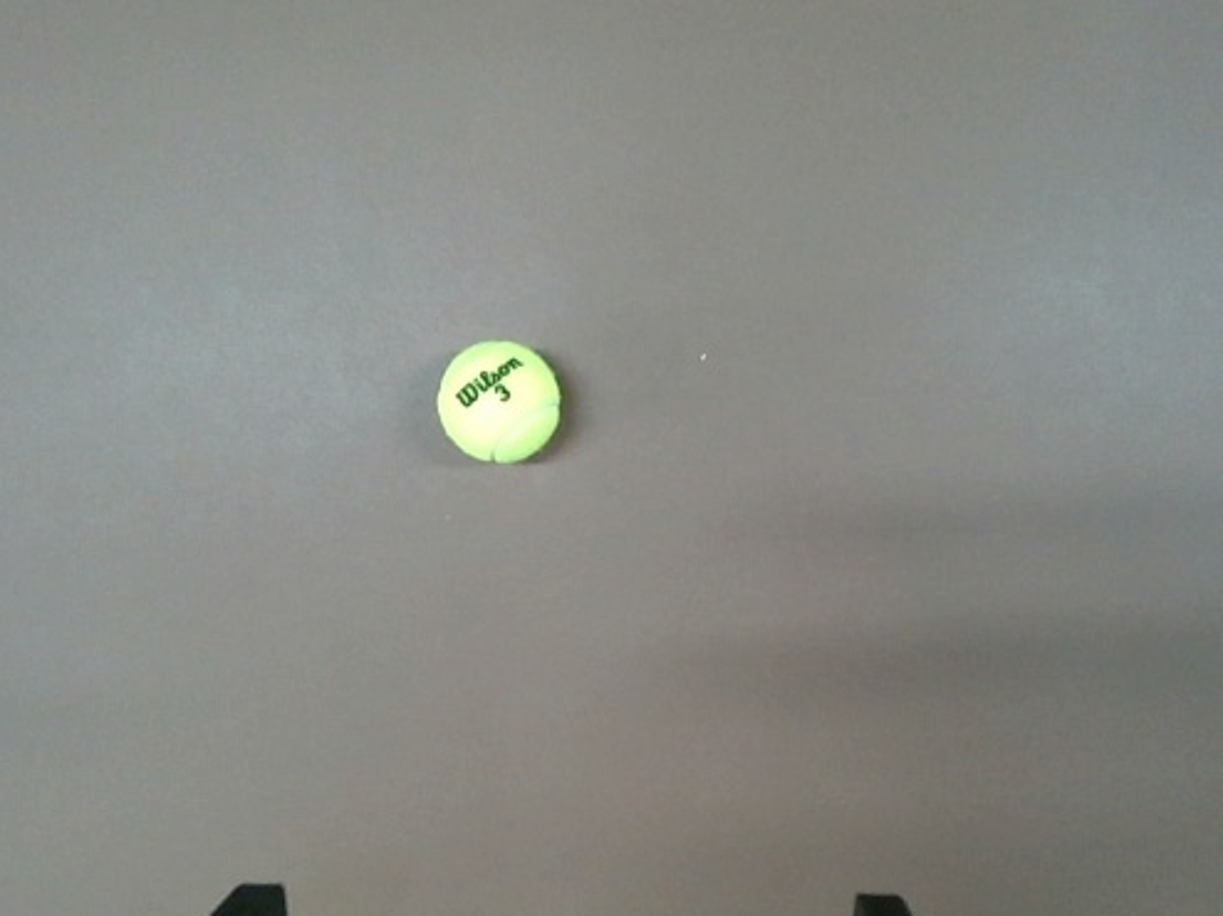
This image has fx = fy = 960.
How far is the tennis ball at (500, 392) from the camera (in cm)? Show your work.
True size ≈ 6.5 cm
Edges: (500, 342), (500, 461)
Apparent size = 461 − 342 = 119 px
Distance = focal length × true size / apparent size = 960 × 6.5 / 119 = 52.4 cm
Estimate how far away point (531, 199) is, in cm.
56.2
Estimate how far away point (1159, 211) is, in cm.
56.5
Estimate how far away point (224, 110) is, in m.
0.553
